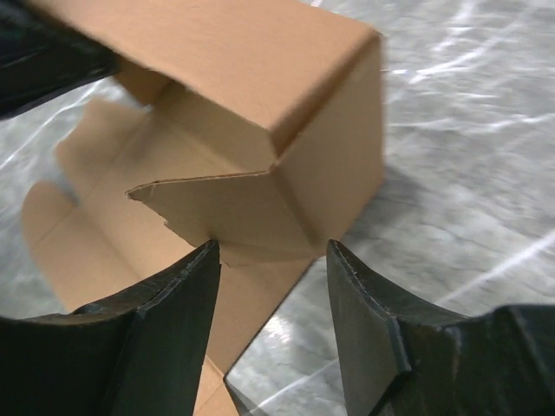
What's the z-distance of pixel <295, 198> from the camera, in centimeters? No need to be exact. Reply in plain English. Depth: 12 centimetres.
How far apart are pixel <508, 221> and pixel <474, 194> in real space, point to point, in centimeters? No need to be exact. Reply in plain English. Close to 2 centimetres.
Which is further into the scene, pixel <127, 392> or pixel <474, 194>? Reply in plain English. Pixel <474, 194> is deeper.
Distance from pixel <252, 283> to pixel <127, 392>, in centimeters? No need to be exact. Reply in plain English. That's roughly 13 centimetres.
